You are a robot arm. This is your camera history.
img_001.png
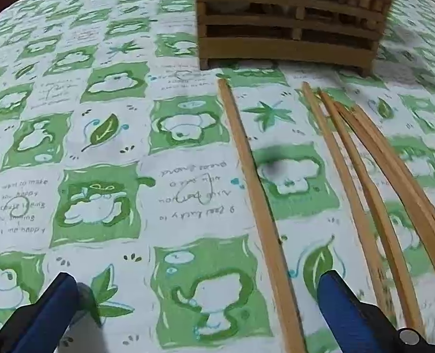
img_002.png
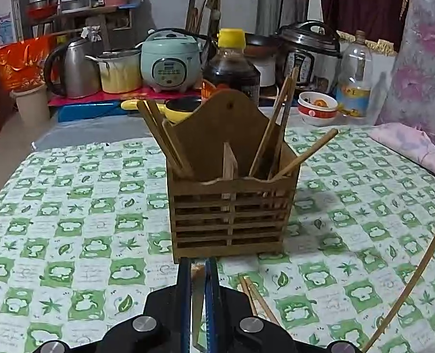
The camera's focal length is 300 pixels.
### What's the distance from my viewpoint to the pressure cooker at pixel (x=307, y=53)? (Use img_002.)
956 millimeters.

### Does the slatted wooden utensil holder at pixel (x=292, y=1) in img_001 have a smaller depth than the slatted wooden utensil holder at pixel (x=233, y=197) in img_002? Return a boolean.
True

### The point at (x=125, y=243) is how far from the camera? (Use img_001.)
120 millimeters.

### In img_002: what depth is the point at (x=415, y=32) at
628 millimeters.

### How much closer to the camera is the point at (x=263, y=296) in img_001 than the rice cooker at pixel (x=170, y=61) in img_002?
820 millimeters.

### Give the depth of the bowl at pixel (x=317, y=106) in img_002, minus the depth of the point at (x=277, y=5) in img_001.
607 millimeters.

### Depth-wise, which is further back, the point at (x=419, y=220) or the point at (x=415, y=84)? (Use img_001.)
The point at (x=415, y=84).

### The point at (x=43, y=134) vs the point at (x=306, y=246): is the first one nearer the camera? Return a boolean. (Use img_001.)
False

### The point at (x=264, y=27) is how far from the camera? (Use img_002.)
2212 millimeters.

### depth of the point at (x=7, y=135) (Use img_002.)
1743 millimeters.

